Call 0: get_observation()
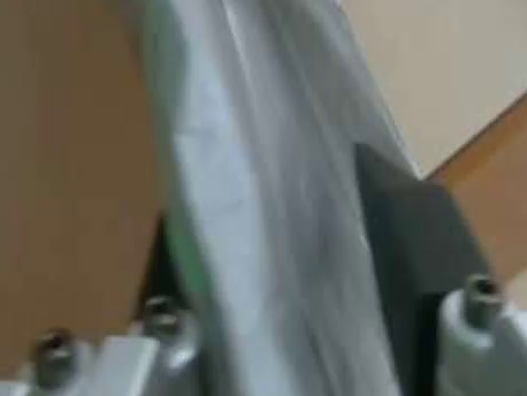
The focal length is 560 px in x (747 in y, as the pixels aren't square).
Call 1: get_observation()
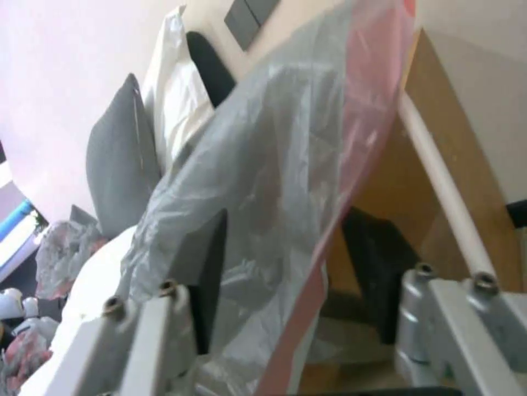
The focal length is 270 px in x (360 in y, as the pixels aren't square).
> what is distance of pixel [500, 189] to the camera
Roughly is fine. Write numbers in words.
Six hundred twenty-five millimetres.
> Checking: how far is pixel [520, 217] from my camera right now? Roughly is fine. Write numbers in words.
Six hundred twenty-six millimetres.
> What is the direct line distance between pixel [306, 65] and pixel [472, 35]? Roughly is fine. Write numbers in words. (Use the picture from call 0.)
Two hundred eighty-nine millimetres.
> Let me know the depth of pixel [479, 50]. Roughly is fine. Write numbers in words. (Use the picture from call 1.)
Five hundred twenty-one millimetres.
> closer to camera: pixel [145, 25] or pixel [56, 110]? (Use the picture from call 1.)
Pixel [145, 25].
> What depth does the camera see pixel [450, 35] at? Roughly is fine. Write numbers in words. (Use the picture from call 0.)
Three hundred ninety-five millimetres.
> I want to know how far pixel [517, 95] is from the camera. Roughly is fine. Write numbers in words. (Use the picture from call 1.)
Five hundred twenty-seven millimetres.
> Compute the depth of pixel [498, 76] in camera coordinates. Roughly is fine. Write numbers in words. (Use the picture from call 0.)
Three hundred seventy-three millimetres.
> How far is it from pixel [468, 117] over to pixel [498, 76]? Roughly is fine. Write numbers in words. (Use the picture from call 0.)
Twenty-nine millimetres.
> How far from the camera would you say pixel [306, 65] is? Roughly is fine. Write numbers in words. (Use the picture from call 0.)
One hundred thirty-seven millimetres.
